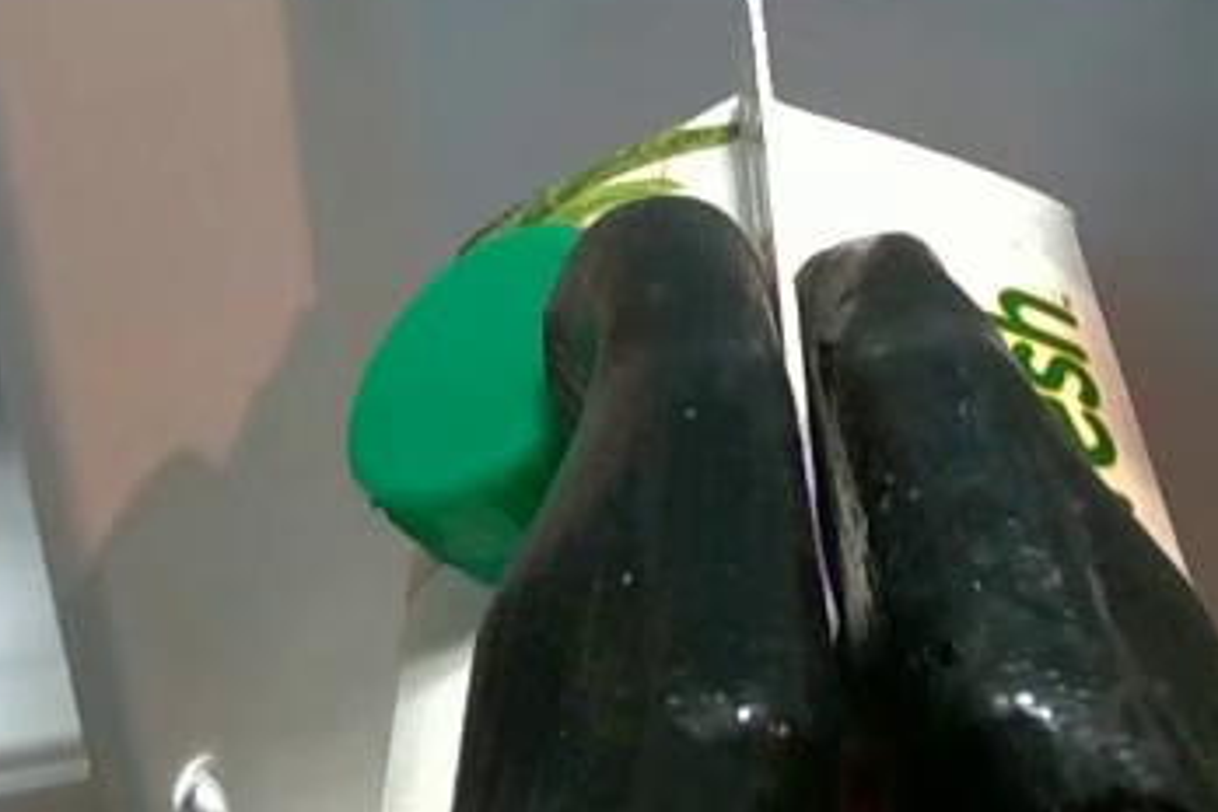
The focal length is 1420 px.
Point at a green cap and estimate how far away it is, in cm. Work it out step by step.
Pixel: (474, 407)
Opposite edges: (410, 538), (543, 218)
Size in the image = sqrt((543 - 410)^2 + (538 - 218)^2) = 347 px
True size: about 2.7 cm
Distance from the camera = focal length * true size / size in the image = 1420 * 2.7 / 347 = 11.0 cm
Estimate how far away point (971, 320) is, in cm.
7.9
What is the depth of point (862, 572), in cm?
6.7
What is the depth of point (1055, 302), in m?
0.13
